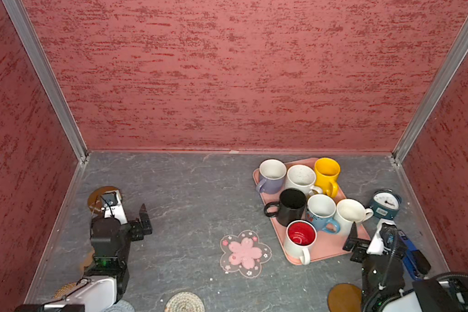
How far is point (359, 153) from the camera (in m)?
1.257
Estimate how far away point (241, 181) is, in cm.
116.1
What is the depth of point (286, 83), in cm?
103.2
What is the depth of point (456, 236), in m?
0.976
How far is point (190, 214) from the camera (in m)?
1.075
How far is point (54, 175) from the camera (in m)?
1.105
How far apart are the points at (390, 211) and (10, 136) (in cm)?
110.1
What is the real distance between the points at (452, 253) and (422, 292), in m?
0.598
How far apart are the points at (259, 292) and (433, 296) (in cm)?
48.1
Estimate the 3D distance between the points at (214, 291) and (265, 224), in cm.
26.7
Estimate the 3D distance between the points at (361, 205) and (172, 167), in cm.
64.8
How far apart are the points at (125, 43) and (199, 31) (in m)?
0.218
